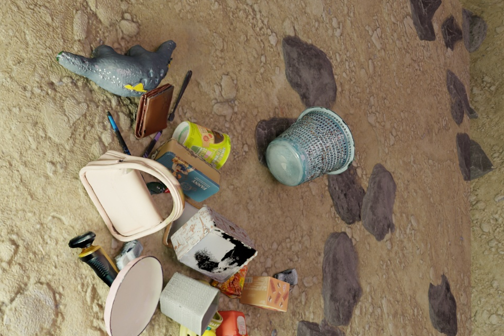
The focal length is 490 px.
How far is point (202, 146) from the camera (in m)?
1.172
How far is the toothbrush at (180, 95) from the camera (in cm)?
126.5
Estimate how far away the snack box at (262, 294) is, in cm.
132.7
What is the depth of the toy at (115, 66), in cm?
111.4
